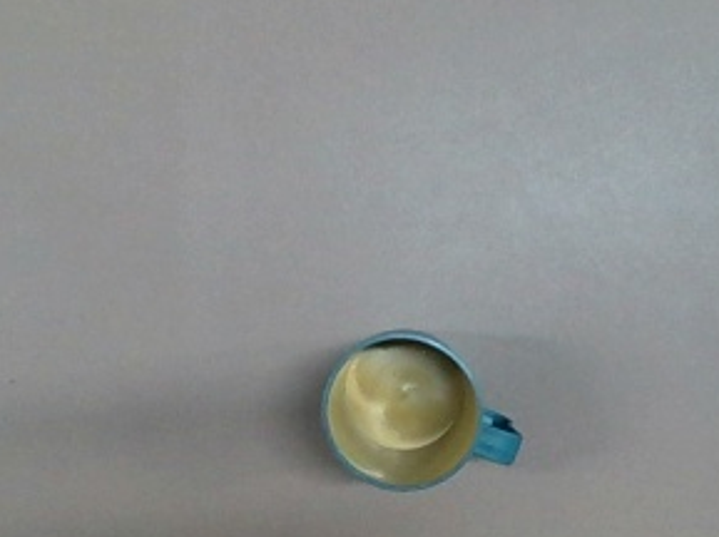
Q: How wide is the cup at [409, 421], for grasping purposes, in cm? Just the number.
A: 9.2
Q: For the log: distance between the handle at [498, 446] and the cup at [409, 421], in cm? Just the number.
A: 6.1
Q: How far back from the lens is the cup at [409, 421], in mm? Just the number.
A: 595
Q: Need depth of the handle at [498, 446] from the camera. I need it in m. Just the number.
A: 0.567
